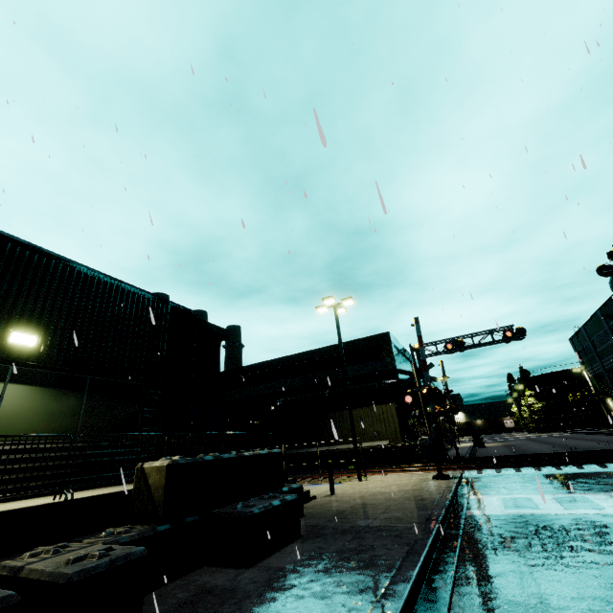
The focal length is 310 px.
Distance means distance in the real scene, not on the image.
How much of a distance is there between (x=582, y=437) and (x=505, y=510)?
44038 millimetres

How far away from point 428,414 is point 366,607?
12.1 metres

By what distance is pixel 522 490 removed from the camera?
35.3 feet

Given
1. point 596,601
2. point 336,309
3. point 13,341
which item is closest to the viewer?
point 596,601

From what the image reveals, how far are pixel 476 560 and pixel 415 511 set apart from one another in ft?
9.50

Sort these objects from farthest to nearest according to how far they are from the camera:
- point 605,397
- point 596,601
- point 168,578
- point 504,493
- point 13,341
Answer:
1. point 605,397
2. point 504,493
3. point 13,341
4. point 168,578
5. point 596,601

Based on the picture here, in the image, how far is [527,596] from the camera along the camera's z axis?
412 cm

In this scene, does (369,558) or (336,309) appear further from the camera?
(336,309)

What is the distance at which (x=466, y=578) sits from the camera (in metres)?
4.80

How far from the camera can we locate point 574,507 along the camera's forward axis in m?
8.11

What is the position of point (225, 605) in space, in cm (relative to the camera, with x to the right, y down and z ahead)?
(-108, 400, 409)

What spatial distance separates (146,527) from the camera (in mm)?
5211

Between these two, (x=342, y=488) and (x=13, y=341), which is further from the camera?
(x=342, y=488)

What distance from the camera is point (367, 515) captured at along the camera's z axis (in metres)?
8.23

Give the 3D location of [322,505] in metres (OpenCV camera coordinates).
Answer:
(0.53, 6.68, 10.30)

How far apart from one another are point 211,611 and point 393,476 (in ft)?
47.1

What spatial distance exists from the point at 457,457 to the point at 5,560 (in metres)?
26.1

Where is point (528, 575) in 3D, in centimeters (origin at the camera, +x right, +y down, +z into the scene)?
(340, 412, 470)

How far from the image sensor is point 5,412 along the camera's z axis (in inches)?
235

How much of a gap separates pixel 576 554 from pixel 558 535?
1.09m

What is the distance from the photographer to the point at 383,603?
3.70 meters

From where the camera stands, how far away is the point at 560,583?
435 centimetres

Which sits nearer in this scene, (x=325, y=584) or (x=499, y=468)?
(x=325, y=584)
